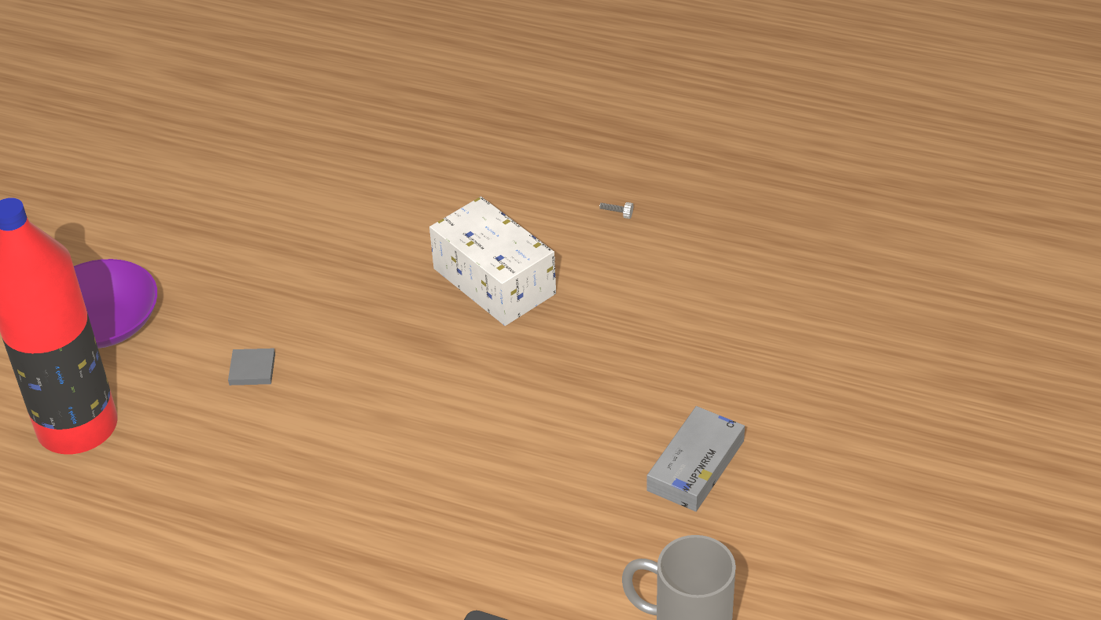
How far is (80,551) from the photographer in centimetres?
185.1

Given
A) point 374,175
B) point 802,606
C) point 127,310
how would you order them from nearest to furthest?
point 802,606 → point 127,310 → point 374,175

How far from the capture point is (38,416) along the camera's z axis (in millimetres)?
1910

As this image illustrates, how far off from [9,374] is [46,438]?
13.3cm

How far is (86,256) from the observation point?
2164mm

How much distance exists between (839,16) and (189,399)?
103.3 centimetres

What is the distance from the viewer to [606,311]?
81.52 inches

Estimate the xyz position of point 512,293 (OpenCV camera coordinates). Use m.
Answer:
(-0.043, -0.018, 2.035)

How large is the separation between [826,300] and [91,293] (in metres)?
0.843

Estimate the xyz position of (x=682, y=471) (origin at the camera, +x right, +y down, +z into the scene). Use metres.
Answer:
(0.135, 0.165, 1.866)

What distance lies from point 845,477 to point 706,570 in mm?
236

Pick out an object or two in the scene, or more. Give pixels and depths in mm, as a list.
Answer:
- mug (688,575): 1735 mm
- box (493,260): 2038 mm

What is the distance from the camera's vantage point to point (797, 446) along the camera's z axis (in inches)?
75.56

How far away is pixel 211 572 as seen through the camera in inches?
71.91

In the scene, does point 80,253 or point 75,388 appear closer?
point 75,388

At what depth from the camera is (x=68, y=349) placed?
1847 mm

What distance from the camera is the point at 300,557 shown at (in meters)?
1.836

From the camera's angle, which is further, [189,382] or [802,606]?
[189,382]
